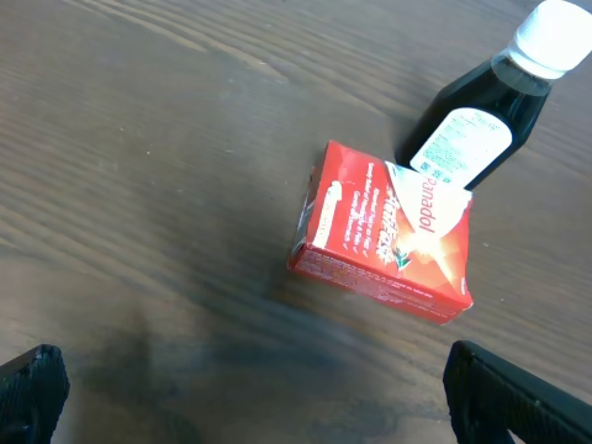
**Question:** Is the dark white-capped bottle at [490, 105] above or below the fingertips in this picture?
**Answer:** above

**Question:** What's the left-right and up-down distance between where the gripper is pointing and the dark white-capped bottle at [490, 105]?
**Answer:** right 12.3 centimeters, up 3.7 centimeters

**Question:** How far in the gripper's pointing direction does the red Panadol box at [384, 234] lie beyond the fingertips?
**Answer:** 10.3 centimeters

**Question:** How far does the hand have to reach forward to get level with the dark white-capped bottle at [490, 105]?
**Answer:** 13.5 centimeters

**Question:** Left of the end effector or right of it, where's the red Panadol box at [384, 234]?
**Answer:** right

